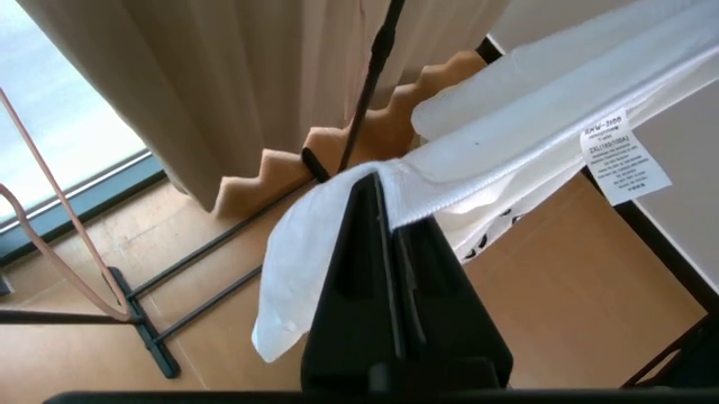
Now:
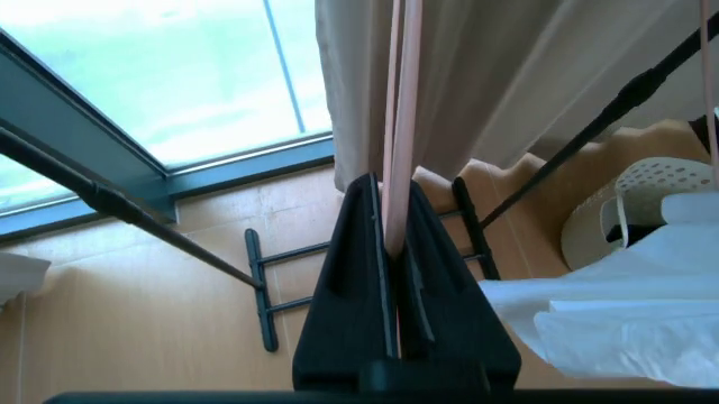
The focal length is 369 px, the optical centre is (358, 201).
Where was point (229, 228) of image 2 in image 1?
[82, 274]
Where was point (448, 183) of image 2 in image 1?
[298, 156]
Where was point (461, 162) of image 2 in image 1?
[299, 134]
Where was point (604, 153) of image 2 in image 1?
[420, 90]
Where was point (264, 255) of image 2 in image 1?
[133, 287]
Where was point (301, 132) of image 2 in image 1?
[129, 150]
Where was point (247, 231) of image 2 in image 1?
[105, 270]
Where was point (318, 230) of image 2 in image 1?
[184, 242]
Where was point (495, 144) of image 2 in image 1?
[324, 109]
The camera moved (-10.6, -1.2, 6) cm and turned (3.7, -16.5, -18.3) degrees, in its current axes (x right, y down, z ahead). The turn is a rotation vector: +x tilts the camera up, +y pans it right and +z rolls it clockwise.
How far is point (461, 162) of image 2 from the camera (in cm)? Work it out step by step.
In image 1: (299, 134)
Lens distortion: small
Without the rotation = (299, 134) rotated by (-3.7, 16.5, 18.3) degrees = (424, 160)
Disparity in x = 424 - 461 = -37 px
Pixels from centre = 424 - 358 = 66 px
Depth = (focal length * move right - pixels from centre * move ahead) / disparity = (369 * (-10.6) - 66 * 6) / (-37) = (-3911.4 - 396) / (-37) = -4307.4 / (-37) = 116.4 cm
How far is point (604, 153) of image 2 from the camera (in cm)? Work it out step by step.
In image 1: (420, 90)
Lens distortion: small
Without the rotation = (420, 90) rotated by (-3.7, 16.5, 18.3) degrees = (567, 150)
Disparity in x = 567 - 604 = -37 px
Pixels from centre = 567 - 358 = 209 px
Depth = (focal length * move right - pixels from centre * move ahead) / disparity = (369 * (-10.6) - 209 * 6) / (-37) = (-3911.4 - 1254) / (-37) = -5165.4 / (-37) = 139.6 cm
